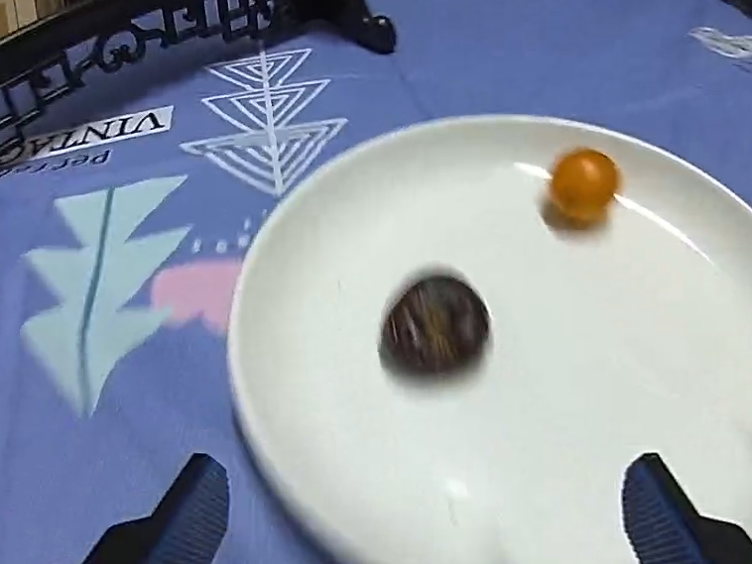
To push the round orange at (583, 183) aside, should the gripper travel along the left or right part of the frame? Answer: Right.
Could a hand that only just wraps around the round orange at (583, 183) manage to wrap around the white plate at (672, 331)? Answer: No.
